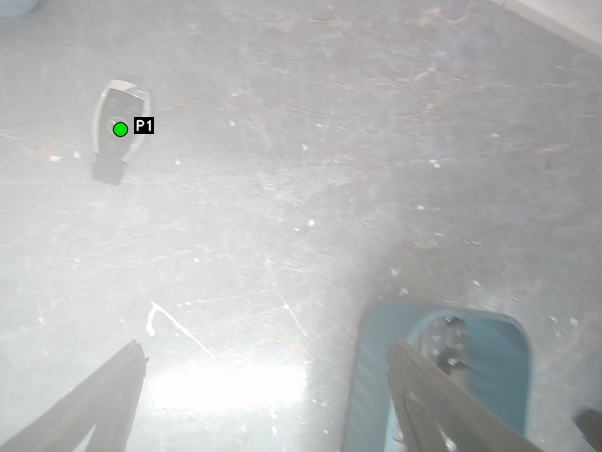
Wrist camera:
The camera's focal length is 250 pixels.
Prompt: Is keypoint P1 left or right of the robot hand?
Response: left

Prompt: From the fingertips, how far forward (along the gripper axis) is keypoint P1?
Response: about 0.14m

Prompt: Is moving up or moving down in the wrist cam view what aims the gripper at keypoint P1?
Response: up

